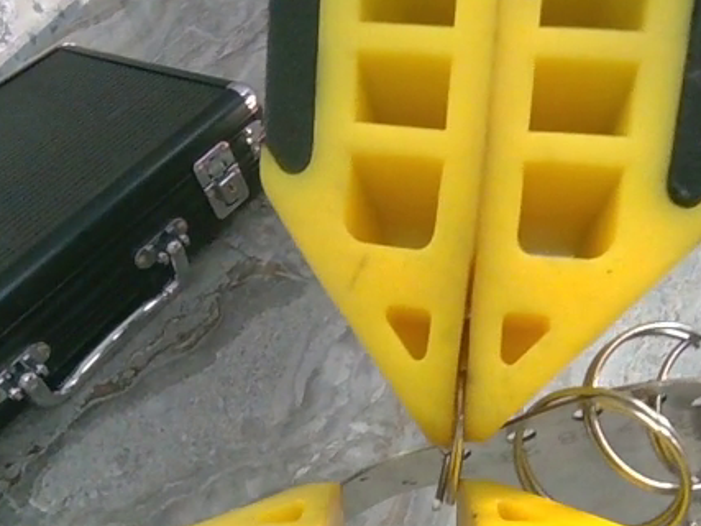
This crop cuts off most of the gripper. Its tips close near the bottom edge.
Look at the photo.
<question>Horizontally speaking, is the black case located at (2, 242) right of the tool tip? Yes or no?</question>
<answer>No.</answer>
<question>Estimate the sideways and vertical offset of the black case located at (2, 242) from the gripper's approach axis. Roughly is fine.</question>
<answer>Move 19 cm left and 5 cm down.</answer>
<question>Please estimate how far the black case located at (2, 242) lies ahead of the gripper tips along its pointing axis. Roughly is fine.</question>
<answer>Around 22 cm forward.</answer>
